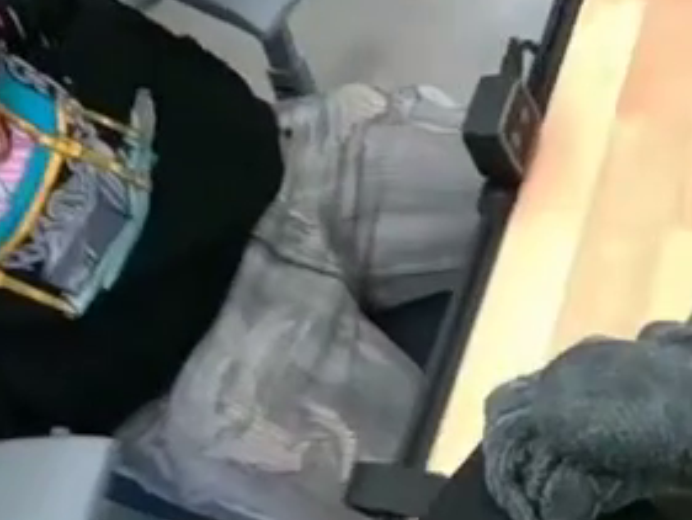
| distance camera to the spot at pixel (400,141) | 32.0 inches |
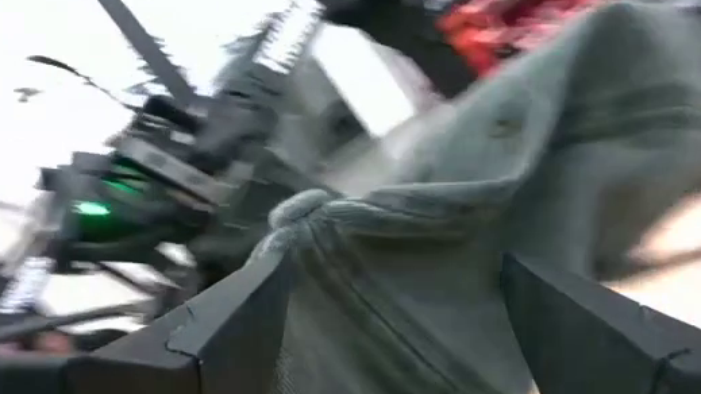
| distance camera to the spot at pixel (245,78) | 12.8 inches |
